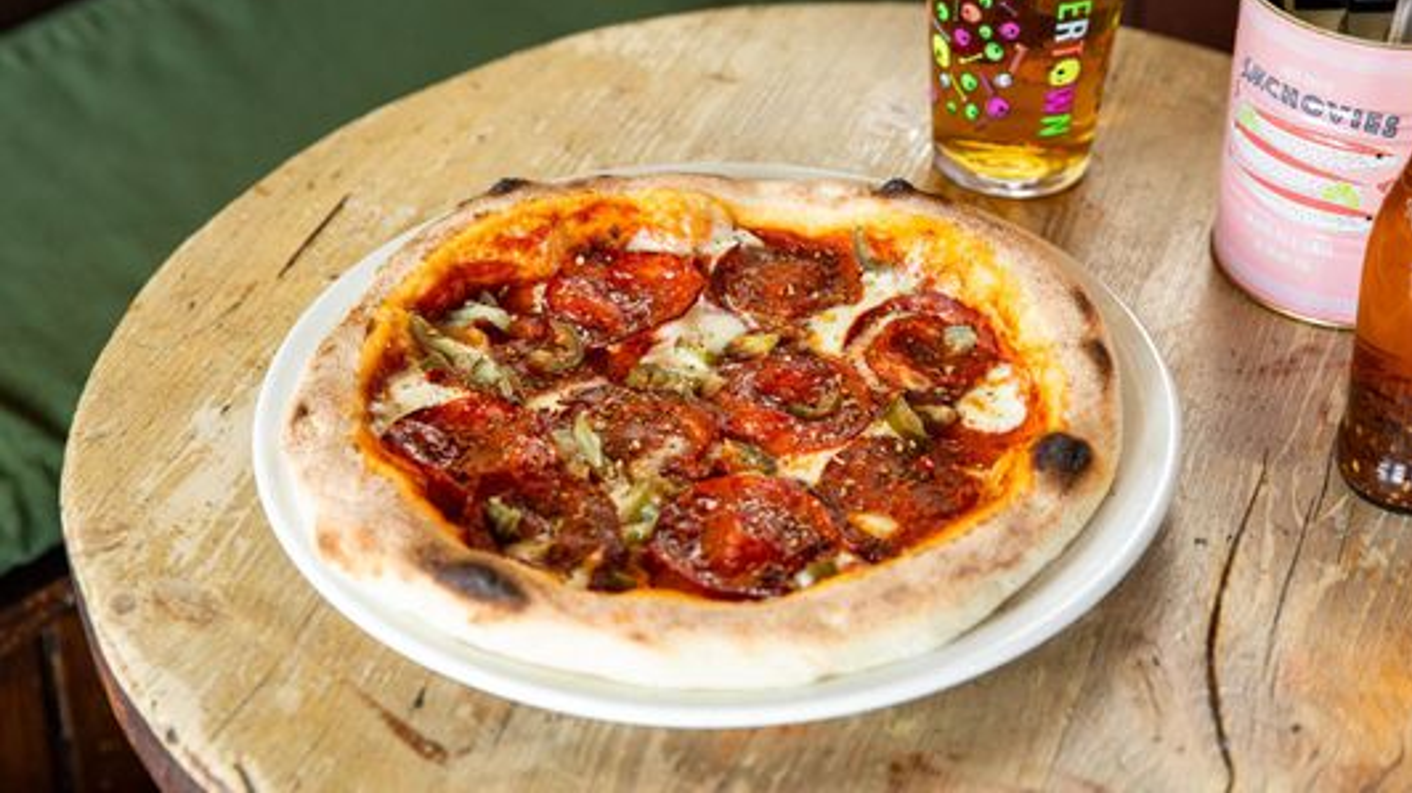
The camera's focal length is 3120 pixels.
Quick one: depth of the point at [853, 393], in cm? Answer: 109.5 centimeters
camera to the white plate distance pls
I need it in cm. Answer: 96.1 centimeters
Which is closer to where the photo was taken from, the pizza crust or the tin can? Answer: The pizza crust
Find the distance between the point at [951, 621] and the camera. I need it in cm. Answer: 98.0 centimeters
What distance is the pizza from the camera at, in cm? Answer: 108.1 centimeters
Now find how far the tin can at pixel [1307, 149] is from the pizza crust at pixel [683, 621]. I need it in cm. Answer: 30.5 centimeters
